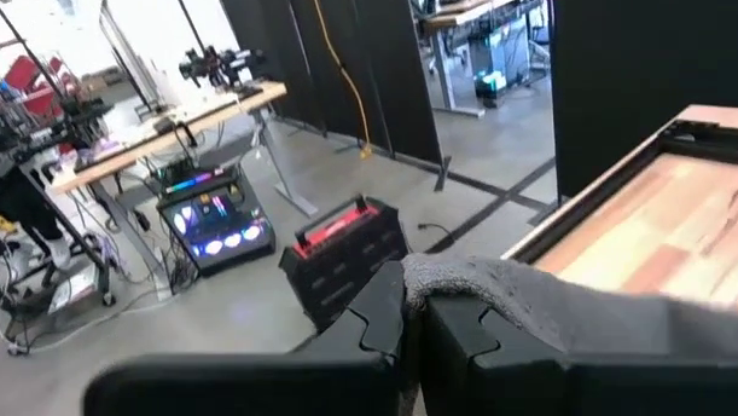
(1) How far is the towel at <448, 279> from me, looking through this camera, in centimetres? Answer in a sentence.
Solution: In this image, the depth of the towel at <448, 279> is roughly 8.5 cm.
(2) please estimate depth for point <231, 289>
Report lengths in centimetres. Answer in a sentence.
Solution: Measured from the camera, point <231, 289> is 226.6 cm away.
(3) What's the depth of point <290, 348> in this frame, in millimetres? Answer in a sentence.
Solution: Point <290, 348> sits 1760 mm from the camera.
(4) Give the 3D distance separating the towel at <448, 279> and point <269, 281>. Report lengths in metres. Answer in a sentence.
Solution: The real-world distance between the towel at <448, 279> and point <269, 281> is approximately 2.266 m.
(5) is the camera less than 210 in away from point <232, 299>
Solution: Yes
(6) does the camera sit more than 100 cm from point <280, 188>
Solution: Yes
